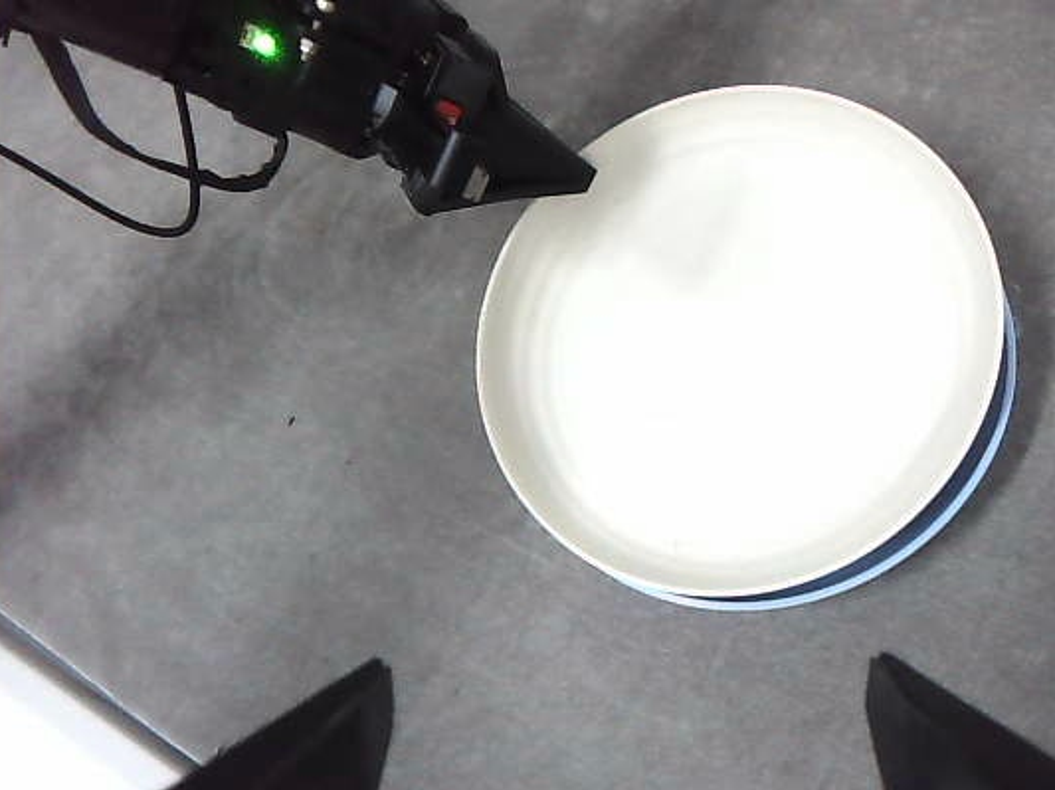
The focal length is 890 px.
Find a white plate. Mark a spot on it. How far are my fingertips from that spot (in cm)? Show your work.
Where the fingertips would meet: at (636, 686), depth ≈ 12.3 cm
White plate: at (743, 337), depth ≈ 38.1 cm
Forward = object depth - fingertip depth = 38.1 - 12.3 = 25.8 cm
Right of the fingertips ≈ 4.8 cm
Down from the fingertips ≈ -8.7 cm
Distance = √(forward² + right² + down²) = √(25.8² + 4.8² + (-8.7)²) = 27.6 cm
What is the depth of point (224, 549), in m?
0.430
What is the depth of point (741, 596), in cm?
34.3
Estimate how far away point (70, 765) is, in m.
0.411
